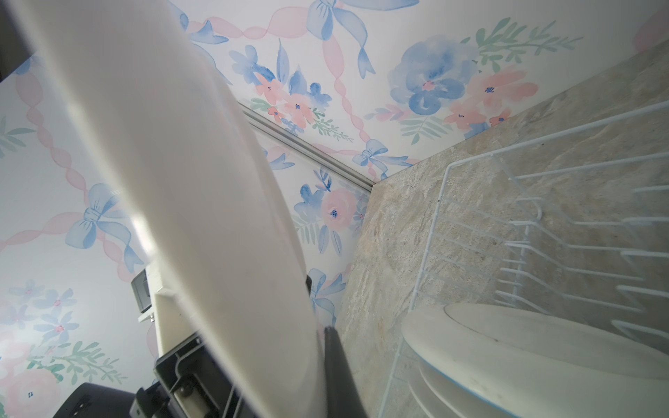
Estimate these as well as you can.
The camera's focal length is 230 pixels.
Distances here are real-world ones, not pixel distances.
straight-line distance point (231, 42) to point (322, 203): 47 centimetres.
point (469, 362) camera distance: 14 centimetres.
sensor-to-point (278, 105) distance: 65 centimetres.
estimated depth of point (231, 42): 53 centimetres.
